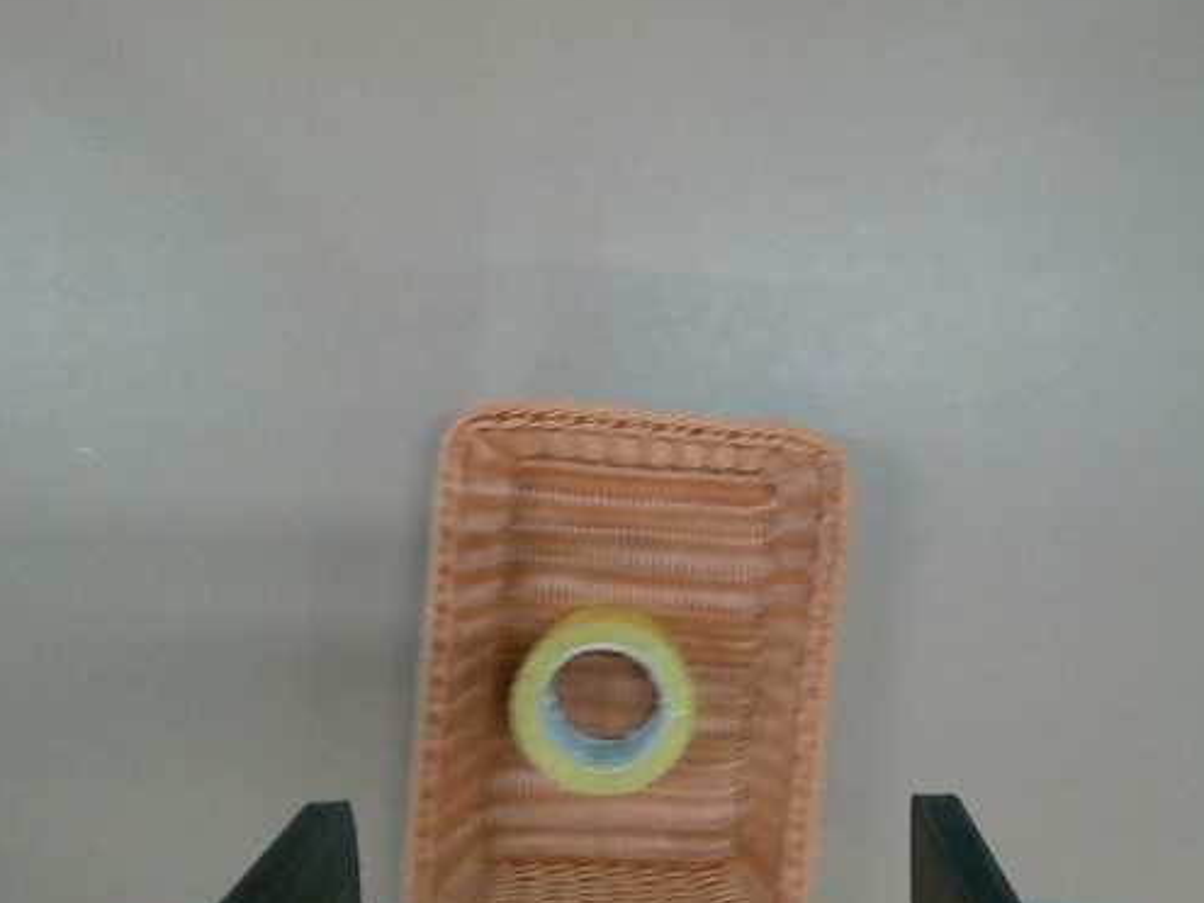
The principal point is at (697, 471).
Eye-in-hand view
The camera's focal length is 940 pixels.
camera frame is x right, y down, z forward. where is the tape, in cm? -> (-6.7, 18.5, 59.1)
